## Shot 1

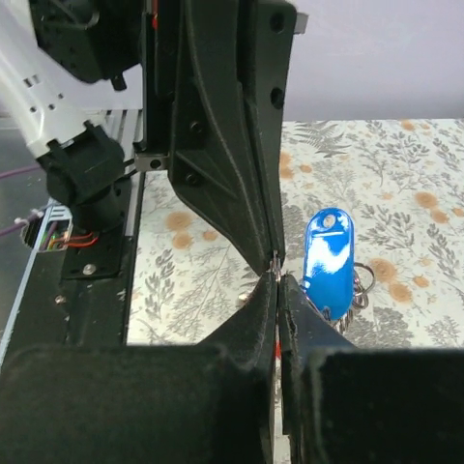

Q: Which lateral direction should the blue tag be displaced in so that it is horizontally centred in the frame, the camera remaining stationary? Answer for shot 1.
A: left
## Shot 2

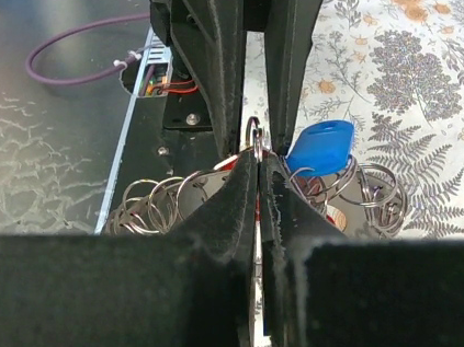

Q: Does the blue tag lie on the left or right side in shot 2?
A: right
